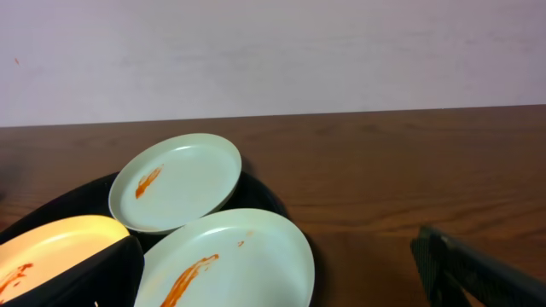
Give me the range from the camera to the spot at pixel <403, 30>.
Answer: 502 mm
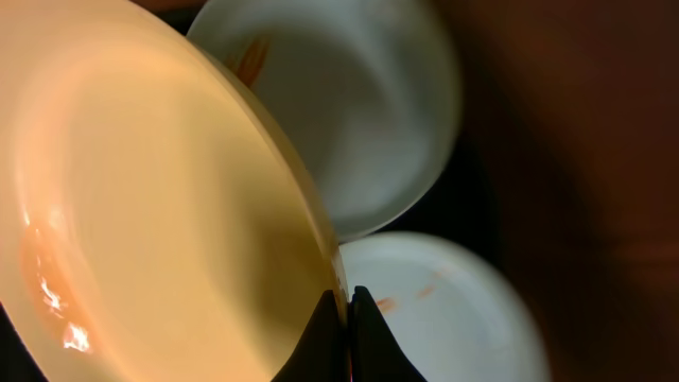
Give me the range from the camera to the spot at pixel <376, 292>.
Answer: 241 mm
